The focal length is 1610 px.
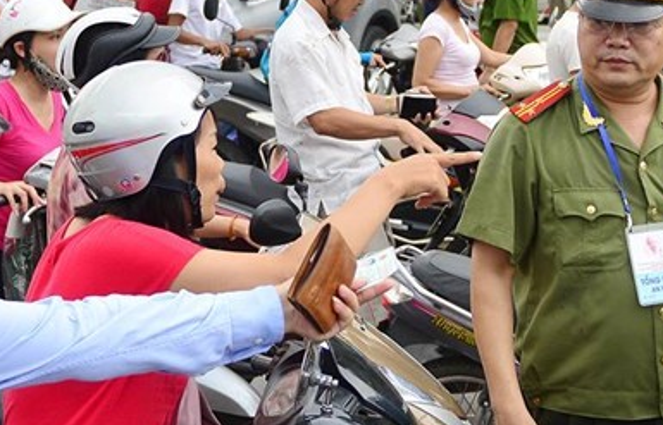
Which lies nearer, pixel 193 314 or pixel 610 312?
pixel 193 314

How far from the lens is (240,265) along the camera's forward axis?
9.66 ft

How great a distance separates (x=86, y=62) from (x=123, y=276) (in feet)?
7.76

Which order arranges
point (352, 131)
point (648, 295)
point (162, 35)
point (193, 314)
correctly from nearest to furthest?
point (193, 314) → point (648, 295) → point (162, 35) → point (352, 131)

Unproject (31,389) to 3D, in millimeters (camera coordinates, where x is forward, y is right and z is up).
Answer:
(2965, -557, -330)

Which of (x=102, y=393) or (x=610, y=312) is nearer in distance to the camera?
(x=102, y=393)

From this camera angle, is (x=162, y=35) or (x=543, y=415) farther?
(x=162, y=35)

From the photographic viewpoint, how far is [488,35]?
36.3 feet

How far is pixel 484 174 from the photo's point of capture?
3.71 meters

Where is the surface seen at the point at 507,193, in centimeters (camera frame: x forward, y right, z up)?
(367, 40, 4)

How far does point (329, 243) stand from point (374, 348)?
6.38ft

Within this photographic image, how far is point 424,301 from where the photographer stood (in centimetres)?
542

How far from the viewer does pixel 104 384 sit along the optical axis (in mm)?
2898

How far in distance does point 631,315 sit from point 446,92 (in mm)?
5118

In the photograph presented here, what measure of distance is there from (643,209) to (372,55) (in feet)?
25.1

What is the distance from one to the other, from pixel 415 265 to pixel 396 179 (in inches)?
103

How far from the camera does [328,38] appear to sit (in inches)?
253

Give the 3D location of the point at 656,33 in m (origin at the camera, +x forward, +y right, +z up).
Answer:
(3.68, 0.73, 0.40)

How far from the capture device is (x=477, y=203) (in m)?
3.68

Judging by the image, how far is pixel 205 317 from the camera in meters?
2.54

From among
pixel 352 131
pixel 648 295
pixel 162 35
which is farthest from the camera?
pixel 352 131

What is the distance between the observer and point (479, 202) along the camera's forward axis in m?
3.68

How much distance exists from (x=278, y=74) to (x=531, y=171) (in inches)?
112
